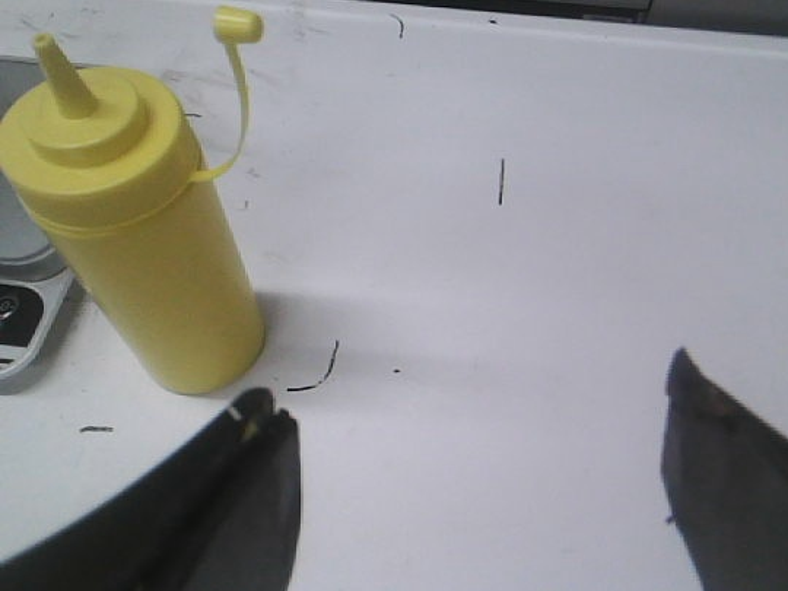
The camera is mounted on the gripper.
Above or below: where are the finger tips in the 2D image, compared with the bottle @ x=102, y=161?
Below.

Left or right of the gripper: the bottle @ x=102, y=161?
Left.

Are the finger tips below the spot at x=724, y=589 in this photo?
No.

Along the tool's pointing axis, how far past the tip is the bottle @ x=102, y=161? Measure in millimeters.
128 mm.

